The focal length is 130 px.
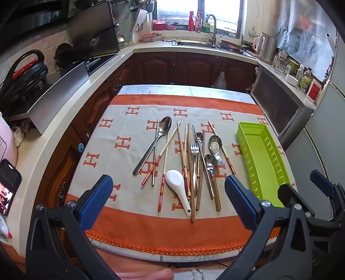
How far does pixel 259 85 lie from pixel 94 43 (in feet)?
4.175

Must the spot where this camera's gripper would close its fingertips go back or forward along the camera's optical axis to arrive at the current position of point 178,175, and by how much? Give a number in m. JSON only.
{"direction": "forward", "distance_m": 0.169}

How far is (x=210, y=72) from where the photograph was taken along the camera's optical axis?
100.5cm

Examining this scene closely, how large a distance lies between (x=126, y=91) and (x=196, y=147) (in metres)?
0.428

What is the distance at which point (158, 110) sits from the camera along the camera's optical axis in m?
0.476

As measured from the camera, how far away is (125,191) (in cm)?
28.1

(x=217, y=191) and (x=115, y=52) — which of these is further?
(x=115, y=52)

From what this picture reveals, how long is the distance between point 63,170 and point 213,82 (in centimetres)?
121.0

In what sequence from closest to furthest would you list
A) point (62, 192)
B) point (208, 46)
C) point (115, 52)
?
point (62, 192), point (115, 52), point (208, 46)

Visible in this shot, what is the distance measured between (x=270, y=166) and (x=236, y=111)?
0.848 ft

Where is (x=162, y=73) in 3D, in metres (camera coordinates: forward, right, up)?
(1.035, -0.052, 0.523)

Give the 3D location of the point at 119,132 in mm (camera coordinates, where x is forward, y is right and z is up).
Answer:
(403, -159, 10)

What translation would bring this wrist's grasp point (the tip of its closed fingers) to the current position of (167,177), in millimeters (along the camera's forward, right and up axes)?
(171, -4, -62)

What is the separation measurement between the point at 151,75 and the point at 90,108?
70.8 centimetres

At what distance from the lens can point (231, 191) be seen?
9.1cm

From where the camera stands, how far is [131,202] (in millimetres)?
263

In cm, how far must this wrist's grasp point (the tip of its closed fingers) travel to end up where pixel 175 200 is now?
17.7

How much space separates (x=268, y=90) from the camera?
2.567 feet

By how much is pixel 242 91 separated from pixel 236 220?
1214mm

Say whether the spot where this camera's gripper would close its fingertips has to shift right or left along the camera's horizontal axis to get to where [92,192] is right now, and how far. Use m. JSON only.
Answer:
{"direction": "left", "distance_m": 0.054}

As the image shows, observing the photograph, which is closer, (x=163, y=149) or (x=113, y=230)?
(x=113, y=230)

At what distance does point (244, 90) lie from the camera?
1.096m

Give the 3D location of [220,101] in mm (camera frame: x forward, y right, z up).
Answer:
(526, 219, 146)

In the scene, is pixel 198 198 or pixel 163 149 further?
pixel 163 149

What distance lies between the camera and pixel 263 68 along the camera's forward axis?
78.7 cm

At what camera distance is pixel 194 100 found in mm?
522

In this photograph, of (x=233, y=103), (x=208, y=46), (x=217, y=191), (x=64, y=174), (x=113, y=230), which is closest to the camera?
(x=113, y=230)
